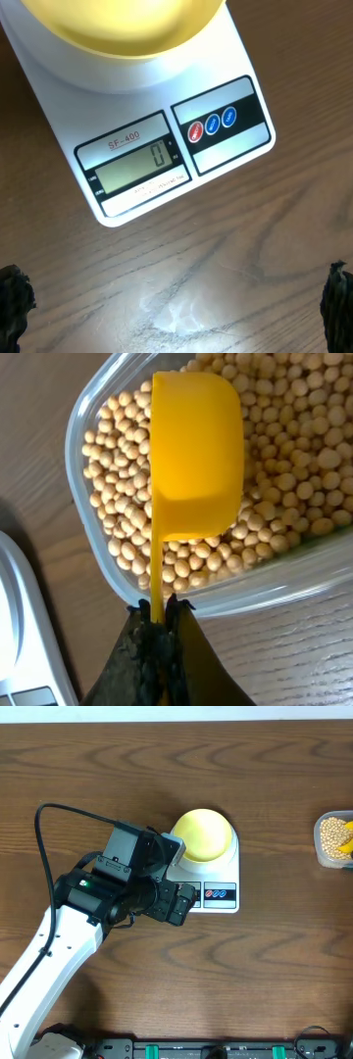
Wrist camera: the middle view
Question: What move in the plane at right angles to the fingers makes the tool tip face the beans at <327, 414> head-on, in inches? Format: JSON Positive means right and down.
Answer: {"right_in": 2.6, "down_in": -1.9}

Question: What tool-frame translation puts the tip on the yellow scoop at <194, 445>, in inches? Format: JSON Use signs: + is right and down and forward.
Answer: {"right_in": 0.5, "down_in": -1.8, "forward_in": 1.2}

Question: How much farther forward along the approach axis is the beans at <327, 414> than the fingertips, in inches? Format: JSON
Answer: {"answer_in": 2.5}

